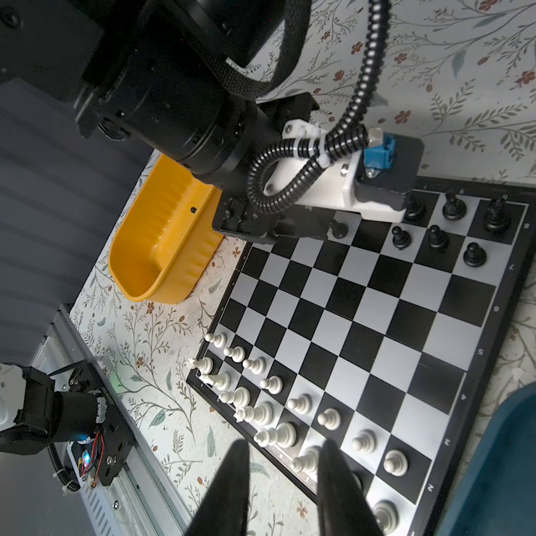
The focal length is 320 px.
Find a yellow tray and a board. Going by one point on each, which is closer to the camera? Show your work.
Yellow tray: at (166, 241), depth ≈ 52.7 cm
Board: at (377, 325), depth ≈ 27.7 cm
Compare the depths: 27.7 < 52.7
Closer: board
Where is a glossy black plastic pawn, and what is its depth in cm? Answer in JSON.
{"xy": [456, 207], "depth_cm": 25.9}
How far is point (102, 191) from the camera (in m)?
0.667
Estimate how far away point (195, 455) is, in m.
0.364
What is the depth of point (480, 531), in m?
0.209
